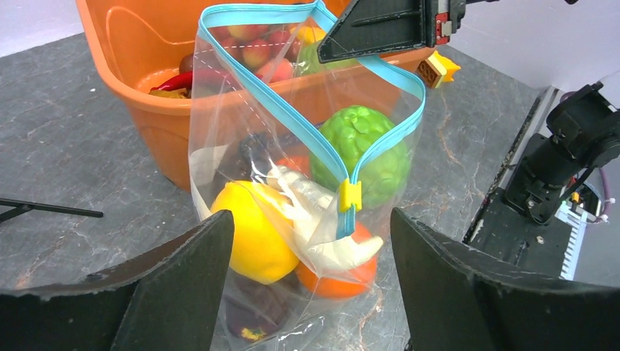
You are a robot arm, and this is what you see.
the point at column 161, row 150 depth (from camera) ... 0.316 meters.
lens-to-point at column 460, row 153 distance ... 0.514 meters.
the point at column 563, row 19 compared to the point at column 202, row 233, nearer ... The point at column 202, row 233.
